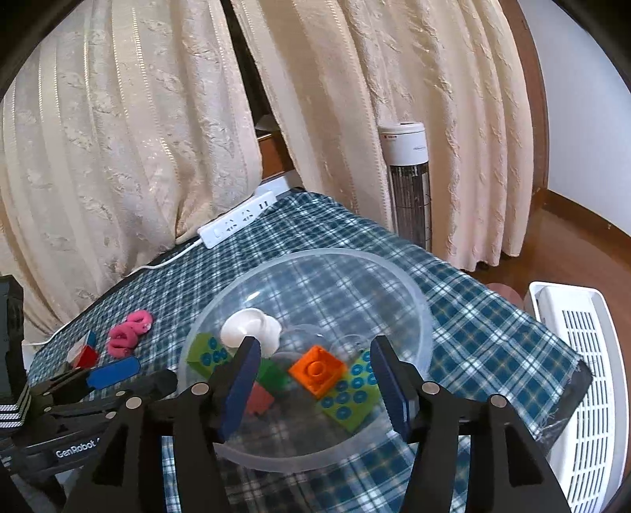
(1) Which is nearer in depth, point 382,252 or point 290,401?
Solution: Point 290,401
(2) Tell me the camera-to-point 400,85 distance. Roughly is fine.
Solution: Approximately 54 centimetres
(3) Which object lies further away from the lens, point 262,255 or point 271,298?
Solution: Point 262,255
